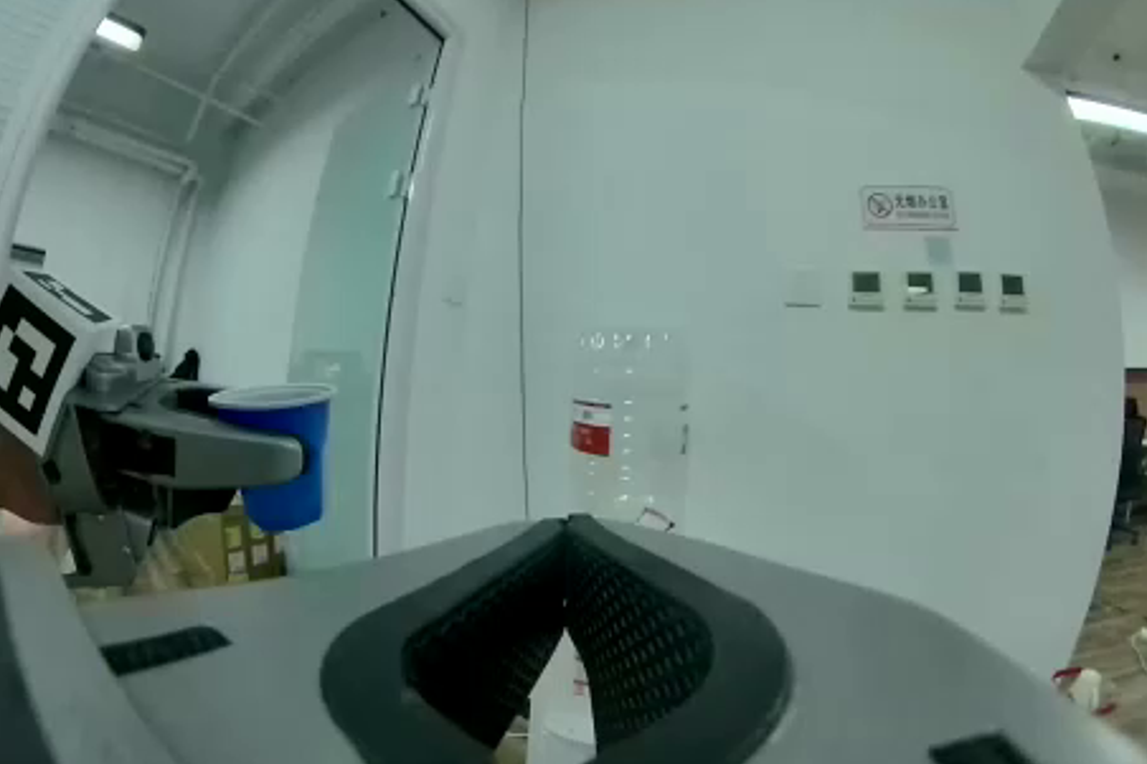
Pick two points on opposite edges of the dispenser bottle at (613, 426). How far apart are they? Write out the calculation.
Physical size ~ 22.7 cm
Edges: (572, 426), (686, 426)
Size in pixels = 686 - 572 = 114 px
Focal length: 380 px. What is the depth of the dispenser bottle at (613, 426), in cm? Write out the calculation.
Distance from the camera = focal length * physical size / size in pixels = 380 * 22.7 / 114 = 75.7 cm
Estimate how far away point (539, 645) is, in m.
0.089
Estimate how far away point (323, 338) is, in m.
1.261
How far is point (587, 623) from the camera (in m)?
0.088
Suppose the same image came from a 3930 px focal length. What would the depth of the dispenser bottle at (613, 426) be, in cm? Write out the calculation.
Distance from the camera = focal length * physical size / size in pixels = 3930 * 22.7 / 114 = 782.6 cm
